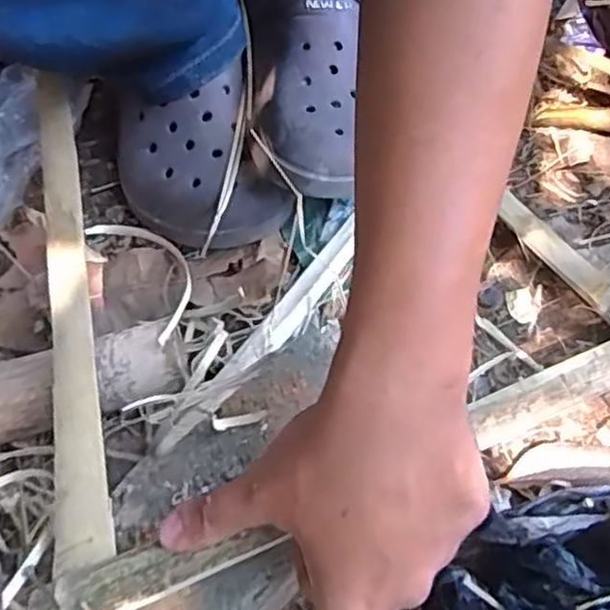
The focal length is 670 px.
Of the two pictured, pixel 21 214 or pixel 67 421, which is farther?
pixel 21 214

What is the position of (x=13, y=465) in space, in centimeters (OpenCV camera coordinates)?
(-15.5, 7.9, 44.5)

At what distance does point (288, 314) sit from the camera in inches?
18.12

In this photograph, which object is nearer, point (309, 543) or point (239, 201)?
point (309, 543)

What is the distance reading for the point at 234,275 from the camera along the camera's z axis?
48.4 cm

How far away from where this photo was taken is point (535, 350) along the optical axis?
0.442m

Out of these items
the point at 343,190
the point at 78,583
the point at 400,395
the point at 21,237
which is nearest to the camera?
the point at 400,395

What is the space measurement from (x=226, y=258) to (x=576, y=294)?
243 mm

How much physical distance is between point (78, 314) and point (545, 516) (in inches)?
10.43

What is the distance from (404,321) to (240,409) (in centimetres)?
15.8

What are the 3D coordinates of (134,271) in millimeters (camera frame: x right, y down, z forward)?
(-110, -28, 483)

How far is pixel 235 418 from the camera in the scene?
38.1 cm

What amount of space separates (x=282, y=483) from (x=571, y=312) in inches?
9.90

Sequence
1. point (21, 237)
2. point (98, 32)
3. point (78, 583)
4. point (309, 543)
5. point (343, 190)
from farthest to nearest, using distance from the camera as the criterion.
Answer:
point (21, 237)
point (343, 190)
point (98, 32)
point (78, 583)
point (309, 543)

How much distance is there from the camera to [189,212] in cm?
46.8

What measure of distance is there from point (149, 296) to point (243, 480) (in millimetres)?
192

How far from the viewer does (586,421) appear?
420 mm

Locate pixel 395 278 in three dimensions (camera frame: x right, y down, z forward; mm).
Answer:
(34, -10, 247)

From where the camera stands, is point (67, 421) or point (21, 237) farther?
point (21, 237)

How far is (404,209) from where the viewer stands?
0.242 meters

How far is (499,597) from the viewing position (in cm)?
36.8

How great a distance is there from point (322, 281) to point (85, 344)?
14.3 centimetres

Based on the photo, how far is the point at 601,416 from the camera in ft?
1.368
